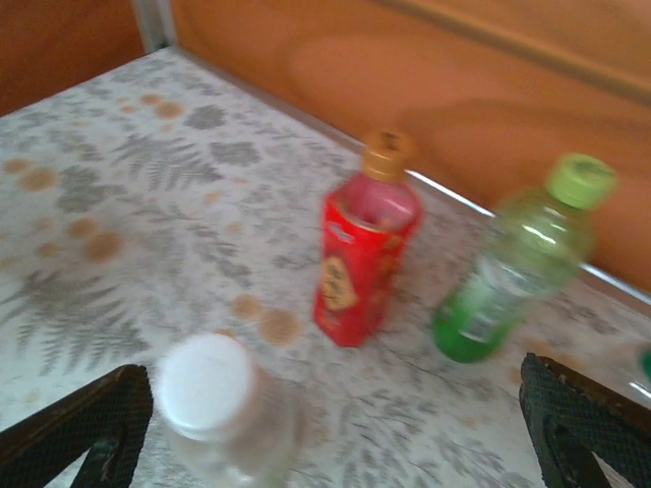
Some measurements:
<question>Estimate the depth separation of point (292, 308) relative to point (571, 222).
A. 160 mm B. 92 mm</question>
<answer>A.</answer>
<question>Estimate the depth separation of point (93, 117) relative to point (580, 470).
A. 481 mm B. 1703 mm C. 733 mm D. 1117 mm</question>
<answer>A.</answer>
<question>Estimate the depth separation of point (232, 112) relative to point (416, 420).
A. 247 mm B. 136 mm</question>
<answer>A.</answer>
